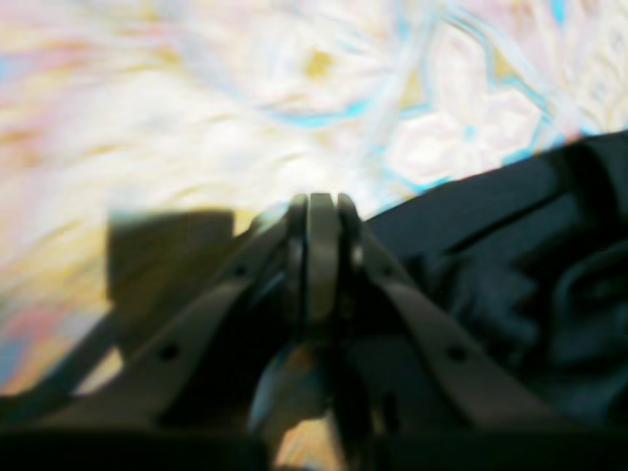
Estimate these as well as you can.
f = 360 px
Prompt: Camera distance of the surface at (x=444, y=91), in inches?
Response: ~6.0 in.

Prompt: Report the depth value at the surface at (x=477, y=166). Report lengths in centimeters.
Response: ~16.1 cm.

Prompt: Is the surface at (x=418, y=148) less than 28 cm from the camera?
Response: Yep.

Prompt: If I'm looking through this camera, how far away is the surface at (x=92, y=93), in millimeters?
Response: ~115 mm.

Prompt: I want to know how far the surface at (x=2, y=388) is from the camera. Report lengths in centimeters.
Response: ~11.7 cm.

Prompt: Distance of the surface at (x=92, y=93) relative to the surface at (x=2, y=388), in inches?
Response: ~4.0 in.

